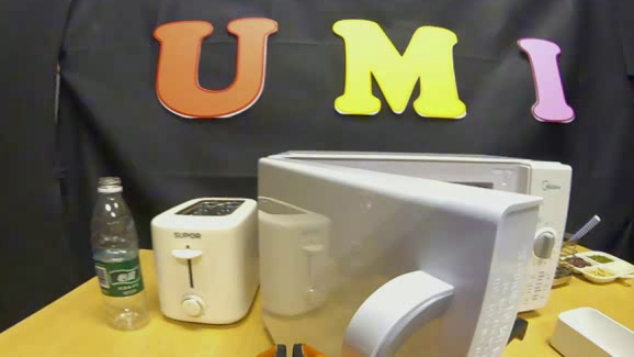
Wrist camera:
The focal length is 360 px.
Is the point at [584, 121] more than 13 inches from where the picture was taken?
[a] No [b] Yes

[b]

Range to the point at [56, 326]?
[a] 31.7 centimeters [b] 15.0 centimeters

[a]

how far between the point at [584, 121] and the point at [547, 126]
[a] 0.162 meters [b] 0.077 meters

[a]

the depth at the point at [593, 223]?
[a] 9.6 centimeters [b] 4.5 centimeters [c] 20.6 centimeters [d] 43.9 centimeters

[d]

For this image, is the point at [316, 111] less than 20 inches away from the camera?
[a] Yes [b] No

[b]

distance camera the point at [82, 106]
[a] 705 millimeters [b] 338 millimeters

[a]

